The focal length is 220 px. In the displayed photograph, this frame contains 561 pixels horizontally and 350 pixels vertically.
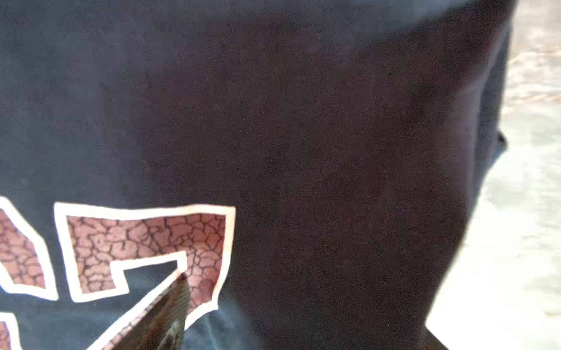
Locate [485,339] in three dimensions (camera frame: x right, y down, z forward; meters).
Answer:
(0.087, 0.065, 0.099)

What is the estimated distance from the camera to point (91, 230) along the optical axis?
0.244 feet

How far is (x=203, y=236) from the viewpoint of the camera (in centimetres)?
8.2

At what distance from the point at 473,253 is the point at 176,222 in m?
0.115

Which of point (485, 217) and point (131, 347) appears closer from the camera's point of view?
point (131, 347)

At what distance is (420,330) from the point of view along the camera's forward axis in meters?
0.069

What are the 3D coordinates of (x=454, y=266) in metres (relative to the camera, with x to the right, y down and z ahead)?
(0.071, 0.035, 0.093)

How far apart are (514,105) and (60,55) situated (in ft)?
0.493

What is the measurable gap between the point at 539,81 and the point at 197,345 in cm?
16.2

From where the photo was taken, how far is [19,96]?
0.215ft

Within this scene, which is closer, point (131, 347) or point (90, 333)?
point (131, 347)

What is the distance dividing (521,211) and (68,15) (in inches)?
6.51

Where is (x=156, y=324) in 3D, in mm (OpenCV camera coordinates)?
(-40, 45, 73)

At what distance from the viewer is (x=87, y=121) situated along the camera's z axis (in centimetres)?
6.9

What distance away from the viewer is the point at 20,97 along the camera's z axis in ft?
0.215

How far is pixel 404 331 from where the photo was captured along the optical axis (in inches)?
2.83

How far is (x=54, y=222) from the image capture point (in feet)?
0.240

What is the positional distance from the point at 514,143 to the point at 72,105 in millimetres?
151

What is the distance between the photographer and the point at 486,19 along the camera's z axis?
7.4 centimetres

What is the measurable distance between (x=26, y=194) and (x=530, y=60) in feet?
0.563
